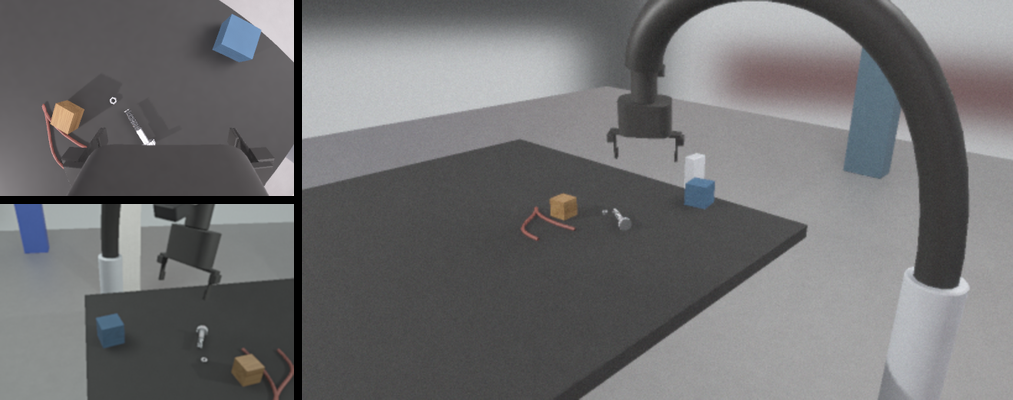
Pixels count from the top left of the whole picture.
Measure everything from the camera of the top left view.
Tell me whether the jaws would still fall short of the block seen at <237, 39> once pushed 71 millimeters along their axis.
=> yes
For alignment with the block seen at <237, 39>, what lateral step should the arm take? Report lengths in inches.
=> 3.6 inches to the right
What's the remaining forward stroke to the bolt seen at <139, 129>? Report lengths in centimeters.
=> ~10.1 centimeters
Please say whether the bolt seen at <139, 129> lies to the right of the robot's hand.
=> no
